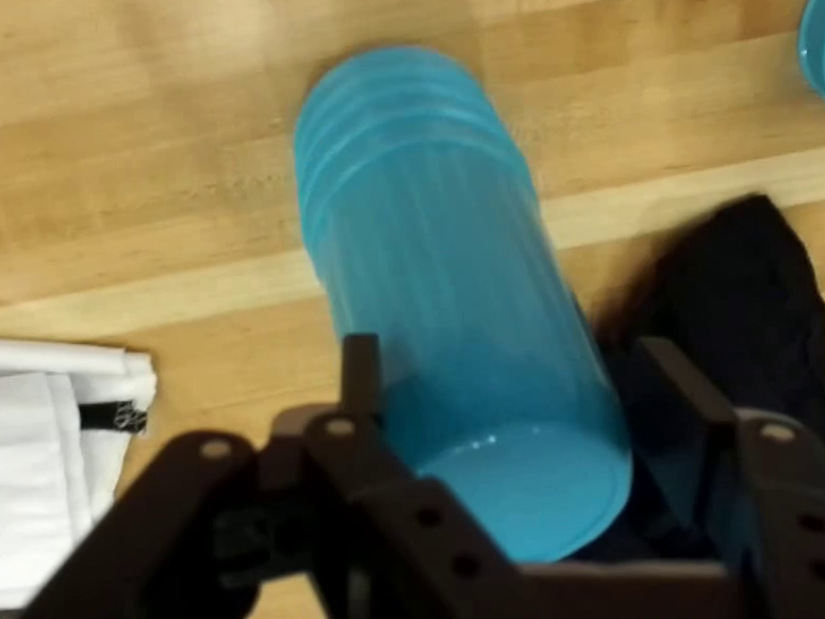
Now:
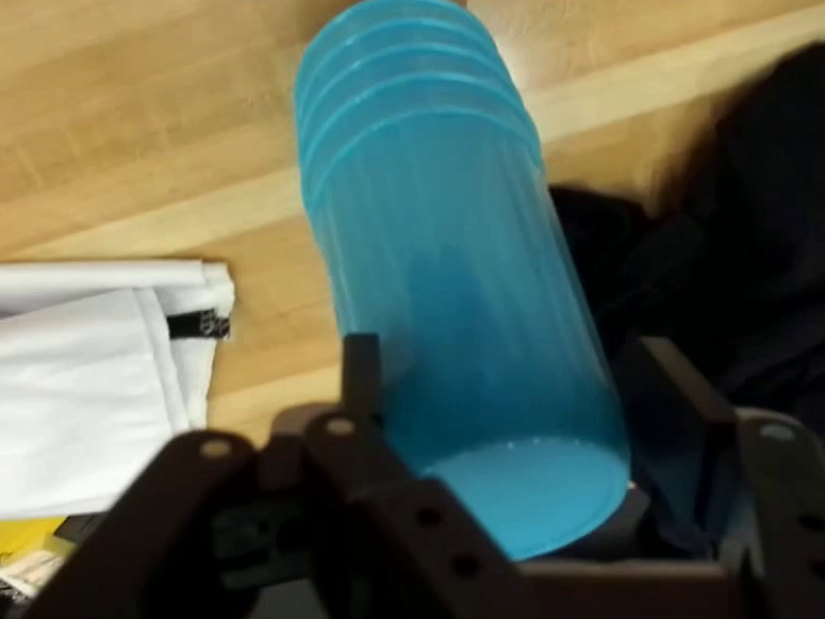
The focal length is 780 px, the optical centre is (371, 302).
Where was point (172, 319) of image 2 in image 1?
[85, 408]
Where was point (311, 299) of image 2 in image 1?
[237, 398]
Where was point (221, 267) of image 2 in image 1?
[145, 358]
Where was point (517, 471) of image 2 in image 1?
moved
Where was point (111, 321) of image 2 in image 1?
[18, 405]
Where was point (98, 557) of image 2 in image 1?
on the gripper
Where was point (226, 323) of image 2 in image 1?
[143, 417]
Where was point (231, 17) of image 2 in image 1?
[182, 109]
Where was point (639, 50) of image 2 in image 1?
[586, 184]
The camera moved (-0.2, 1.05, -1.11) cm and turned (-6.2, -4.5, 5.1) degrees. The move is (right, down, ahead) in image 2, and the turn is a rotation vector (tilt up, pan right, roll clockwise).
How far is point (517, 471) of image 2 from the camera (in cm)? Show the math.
Match in image 1: it moved, so can't triangulate
Estimated depth: about 15.3 cm
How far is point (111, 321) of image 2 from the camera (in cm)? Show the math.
Match in image 1: (18, 405)
Lens distortion: small
Corrected for the turn = (18, 405) rotated by (6.2, 4.5, -5.1) degrees = (99, 345)
Disparity in y = 345 - 321 = 24 px
Pixels from centre = 345 - 302 = 43 px
Depth = (focal length * move down - pixels from centre * move ahead) / disparity = (780 * 1.05 - 43 * (-1.11)) / 24 = (819 - (-47.73)) / 24 = 866.73 / 24 = 36.1 cm
